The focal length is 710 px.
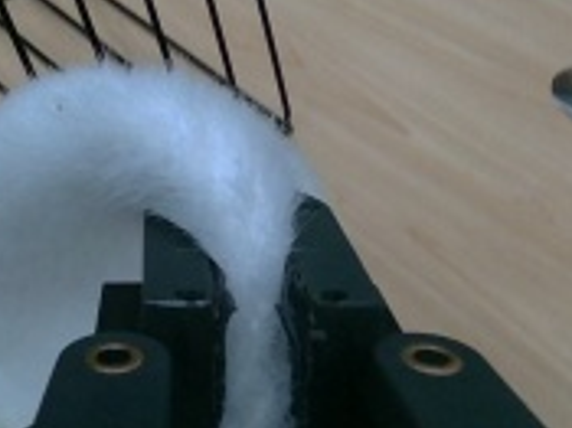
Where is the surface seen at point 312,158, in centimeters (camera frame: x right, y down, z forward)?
(1.2, -2.9, 37.8)

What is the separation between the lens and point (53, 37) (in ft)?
1.298

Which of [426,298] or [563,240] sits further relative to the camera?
[563,240]

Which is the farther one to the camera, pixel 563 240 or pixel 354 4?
pixel 354 4

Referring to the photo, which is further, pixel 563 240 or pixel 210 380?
pixel 563 240

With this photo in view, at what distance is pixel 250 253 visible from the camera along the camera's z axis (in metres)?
0.094

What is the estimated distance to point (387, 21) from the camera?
0.450 meters

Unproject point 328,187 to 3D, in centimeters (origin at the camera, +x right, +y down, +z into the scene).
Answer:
(2.0, -1.3, 36.9)

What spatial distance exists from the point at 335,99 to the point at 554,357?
17.0cm

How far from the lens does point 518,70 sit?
441 mm

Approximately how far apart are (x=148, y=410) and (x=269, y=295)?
33mm

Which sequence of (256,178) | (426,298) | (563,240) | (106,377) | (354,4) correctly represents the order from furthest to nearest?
1. (354,4)
2. (563,240)
3. (426,298)
4. (256,178)
5. (106,377)

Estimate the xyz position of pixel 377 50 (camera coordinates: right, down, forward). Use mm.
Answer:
(52, -97, 433)

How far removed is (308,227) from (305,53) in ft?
1.103

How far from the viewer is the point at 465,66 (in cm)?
43.7

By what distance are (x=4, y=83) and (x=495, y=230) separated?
0.267 metres

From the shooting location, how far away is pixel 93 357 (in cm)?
6.8

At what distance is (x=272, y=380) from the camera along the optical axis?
0.089m

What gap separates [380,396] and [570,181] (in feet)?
1.162

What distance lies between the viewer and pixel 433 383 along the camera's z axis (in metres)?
0.069

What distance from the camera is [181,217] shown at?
102mm

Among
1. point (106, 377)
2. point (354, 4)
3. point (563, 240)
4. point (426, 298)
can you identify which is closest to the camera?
point (106, 377)
